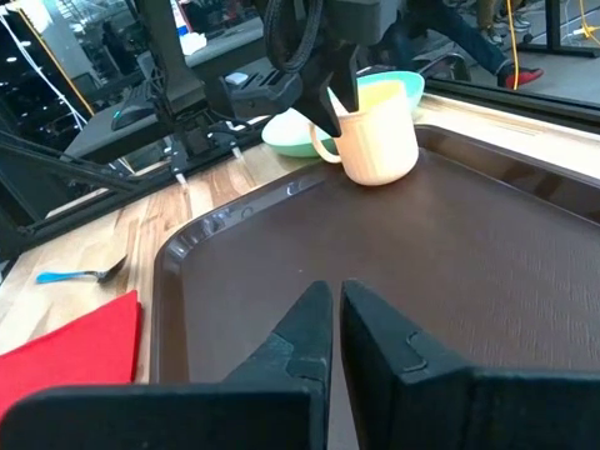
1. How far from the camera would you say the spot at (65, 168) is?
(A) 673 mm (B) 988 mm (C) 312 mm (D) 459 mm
A
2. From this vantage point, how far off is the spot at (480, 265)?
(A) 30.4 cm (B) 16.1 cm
A
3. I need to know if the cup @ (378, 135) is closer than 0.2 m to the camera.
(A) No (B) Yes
A
